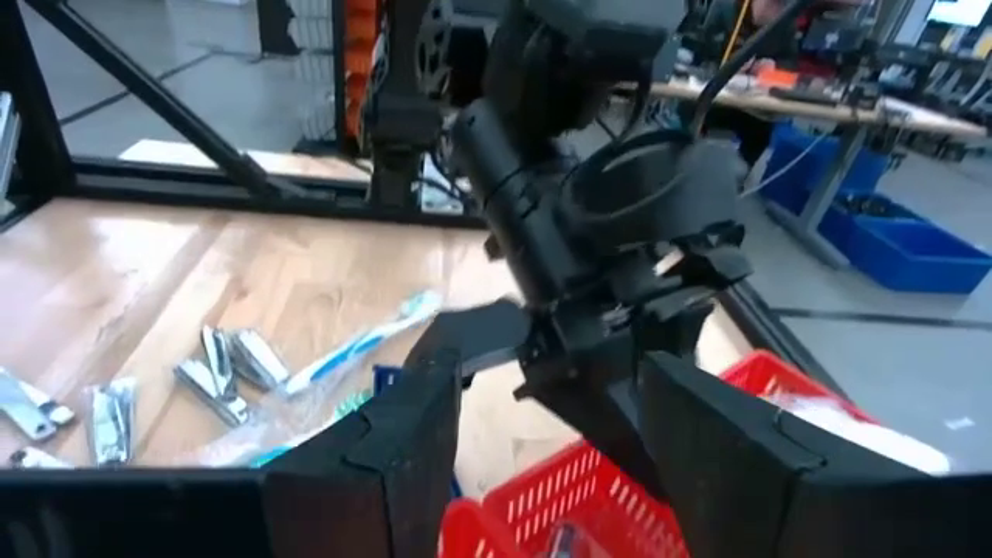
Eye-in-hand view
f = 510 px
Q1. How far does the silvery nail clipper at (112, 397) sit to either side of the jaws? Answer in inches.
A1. Left: 10.3 inches

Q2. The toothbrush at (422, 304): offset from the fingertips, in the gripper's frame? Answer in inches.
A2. Left: 3.2 inches, down: 5.0 inches, forward: 13.1 inches

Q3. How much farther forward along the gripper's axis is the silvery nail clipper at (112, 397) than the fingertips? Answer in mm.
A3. 183 millimeters

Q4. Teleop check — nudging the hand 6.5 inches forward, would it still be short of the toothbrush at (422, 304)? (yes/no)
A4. Yes

